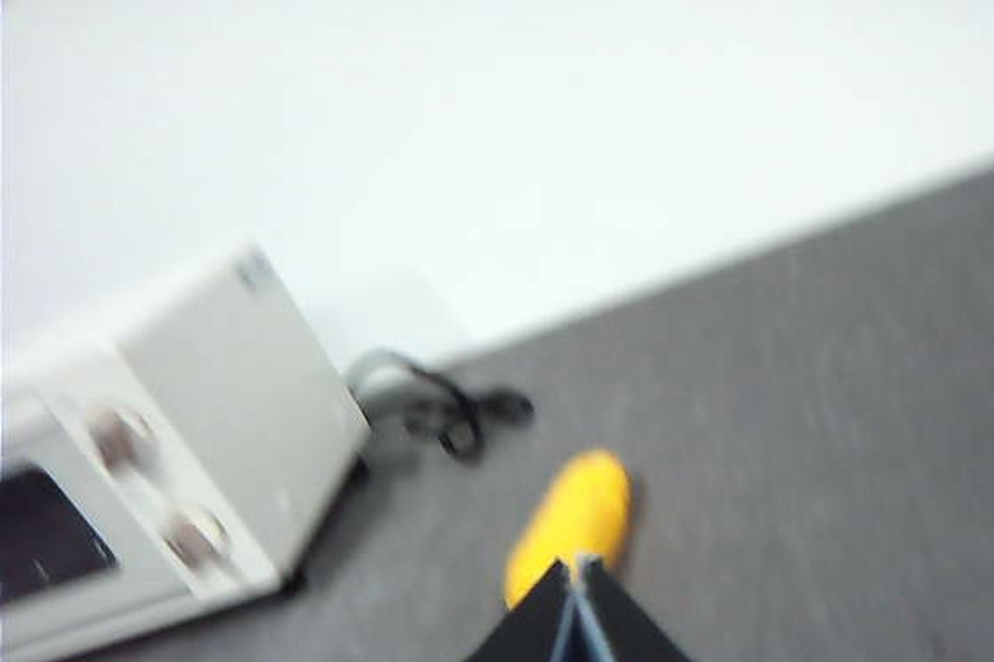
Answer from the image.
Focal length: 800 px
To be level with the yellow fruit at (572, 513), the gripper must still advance 26.8 centimeters.
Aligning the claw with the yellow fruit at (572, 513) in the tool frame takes 0.5 centimeters to the left and 12.9 centimeters down.
